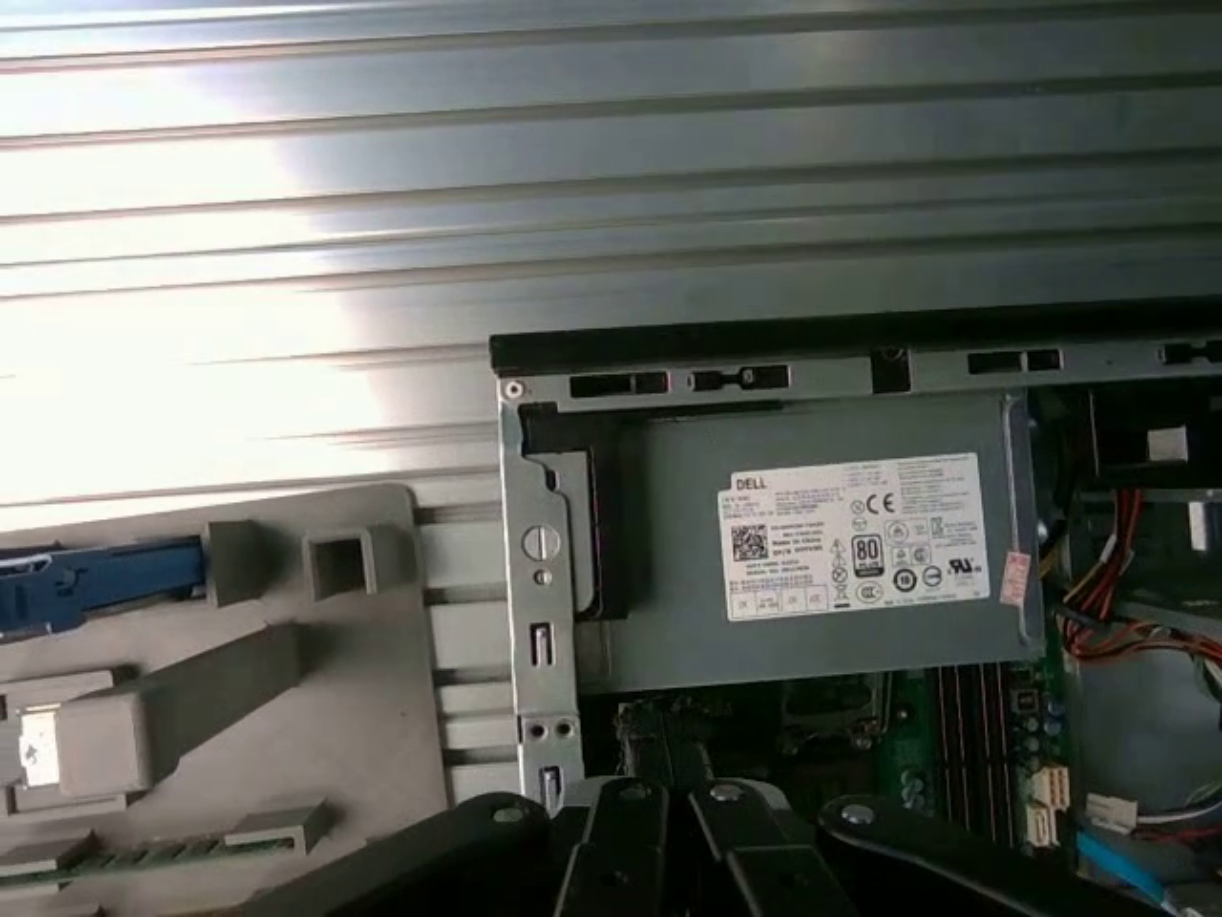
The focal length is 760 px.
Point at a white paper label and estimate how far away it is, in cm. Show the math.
Location: (854, 535)
Opposite edges: (721, 548), (984, 526)
Size in pixels = √((984 - 721)² + (548 - 526)²) = 264 px
Physical size ≈ 7.7 cm
Distance from the camera = focal length × physical size / size in pixels = 760 × 7.7 / 264 = 22.2 cm
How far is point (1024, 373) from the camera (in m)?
0.212
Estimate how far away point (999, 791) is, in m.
0.353
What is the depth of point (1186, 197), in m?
0.383
